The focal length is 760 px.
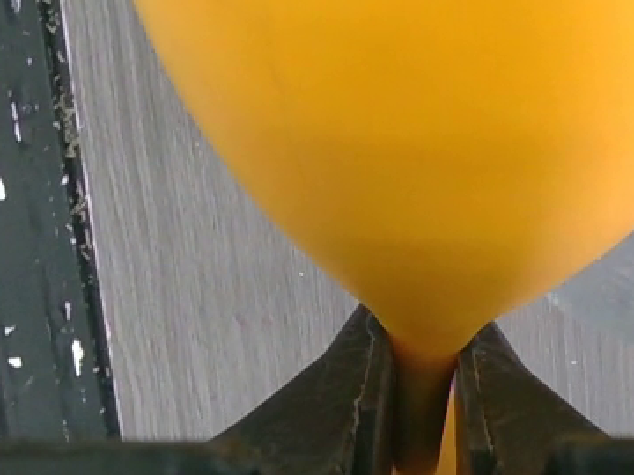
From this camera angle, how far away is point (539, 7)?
70 millimetres

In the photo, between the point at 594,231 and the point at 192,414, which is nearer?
the point at 594,231

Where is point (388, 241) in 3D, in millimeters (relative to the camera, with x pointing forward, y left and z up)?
(90, -9, -1)

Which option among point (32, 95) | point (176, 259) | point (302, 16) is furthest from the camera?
point (176, 259)

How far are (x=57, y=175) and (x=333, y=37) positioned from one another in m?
0.358

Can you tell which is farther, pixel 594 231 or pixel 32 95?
pixel 32 95

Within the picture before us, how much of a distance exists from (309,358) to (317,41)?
0.391m

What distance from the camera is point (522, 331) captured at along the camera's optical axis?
495 millimetres

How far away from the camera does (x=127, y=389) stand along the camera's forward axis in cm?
43.1

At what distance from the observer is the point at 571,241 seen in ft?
0.295

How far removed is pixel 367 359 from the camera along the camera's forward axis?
0.106 m

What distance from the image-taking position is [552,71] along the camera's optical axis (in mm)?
73

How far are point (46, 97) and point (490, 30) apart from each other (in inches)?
14.44

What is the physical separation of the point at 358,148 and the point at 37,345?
0.370 metres

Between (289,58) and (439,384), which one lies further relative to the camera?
(439,384)

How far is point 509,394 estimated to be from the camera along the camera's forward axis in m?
0.091

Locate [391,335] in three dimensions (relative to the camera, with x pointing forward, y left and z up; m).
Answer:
(0.107, -0.011, -0.014)

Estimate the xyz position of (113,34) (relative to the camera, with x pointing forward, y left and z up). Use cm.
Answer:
(40.8, 10.1, 10.4)

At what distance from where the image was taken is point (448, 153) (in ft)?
0.259

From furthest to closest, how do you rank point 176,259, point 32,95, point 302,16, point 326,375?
point 176,259
point 32,95
point 326,375
point 302,16

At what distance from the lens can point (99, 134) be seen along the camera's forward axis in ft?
1.352
